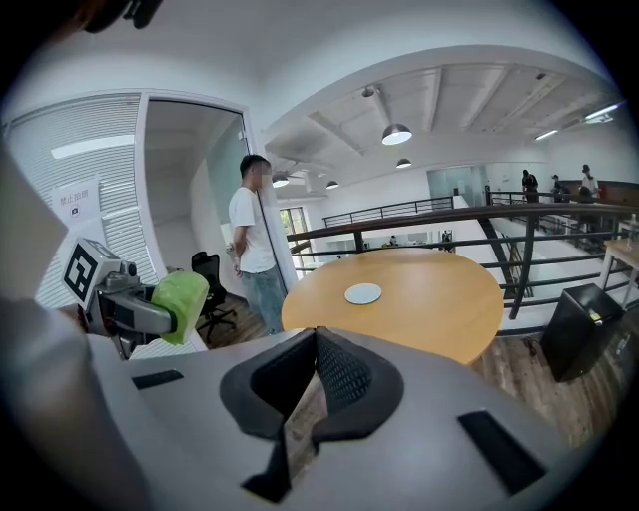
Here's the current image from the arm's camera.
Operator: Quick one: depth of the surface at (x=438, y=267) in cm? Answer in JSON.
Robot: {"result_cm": 64.8}
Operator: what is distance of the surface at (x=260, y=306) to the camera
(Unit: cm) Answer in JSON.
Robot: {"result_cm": 125.3}
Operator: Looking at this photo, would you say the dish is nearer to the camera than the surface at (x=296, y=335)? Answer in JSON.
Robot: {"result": false}
